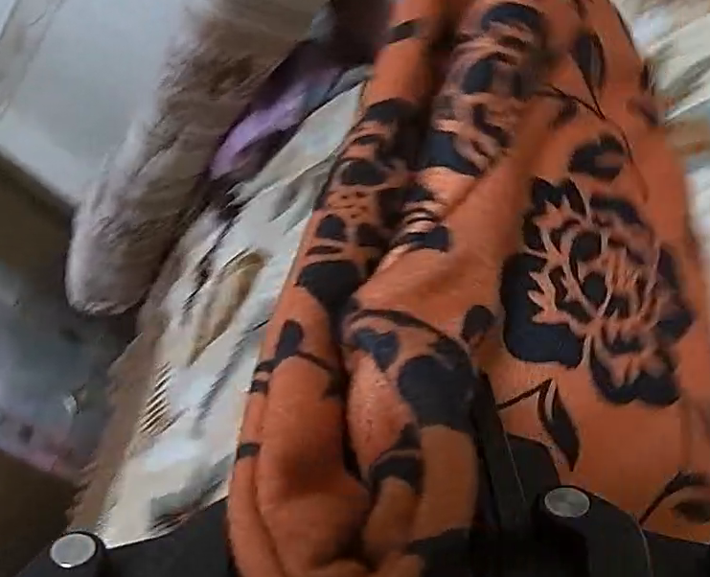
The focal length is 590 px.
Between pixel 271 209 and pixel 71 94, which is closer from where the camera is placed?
pixel 271 209

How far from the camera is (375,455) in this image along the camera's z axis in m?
0.083

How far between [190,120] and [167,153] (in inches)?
2.24

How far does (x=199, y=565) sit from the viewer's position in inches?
2.79

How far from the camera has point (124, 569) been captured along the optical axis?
0.075 metres

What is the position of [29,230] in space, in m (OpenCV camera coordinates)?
(-0.733, -0.114, 1.176)

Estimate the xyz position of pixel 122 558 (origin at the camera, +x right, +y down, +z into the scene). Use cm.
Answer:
(-3.5, 4.1, 7.7)

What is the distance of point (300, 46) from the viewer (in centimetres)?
69.5

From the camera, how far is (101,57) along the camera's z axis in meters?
1.059

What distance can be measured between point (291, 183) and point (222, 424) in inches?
11.80

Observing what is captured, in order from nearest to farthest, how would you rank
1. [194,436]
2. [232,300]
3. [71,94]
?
[194,436] → [232,300] → [71,94]

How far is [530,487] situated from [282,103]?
2.194ft

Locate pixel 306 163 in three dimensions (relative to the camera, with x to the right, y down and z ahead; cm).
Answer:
(-6.0, -15.0, 70.0)

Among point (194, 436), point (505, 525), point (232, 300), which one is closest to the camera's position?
point (505, 525)

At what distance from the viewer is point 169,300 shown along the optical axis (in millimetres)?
814

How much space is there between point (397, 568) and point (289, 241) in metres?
0.567

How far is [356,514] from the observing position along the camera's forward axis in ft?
0.256

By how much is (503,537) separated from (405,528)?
0.014 meters

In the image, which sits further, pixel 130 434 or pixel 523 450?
pixel 130 434

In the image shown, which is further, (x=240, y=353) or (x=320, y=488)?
(x=240, y=353)

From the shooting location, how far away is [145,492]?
575 mm

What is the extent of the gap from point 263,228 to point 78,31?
0.701 m

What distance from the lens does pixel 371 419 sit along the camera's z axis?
3.32 inches
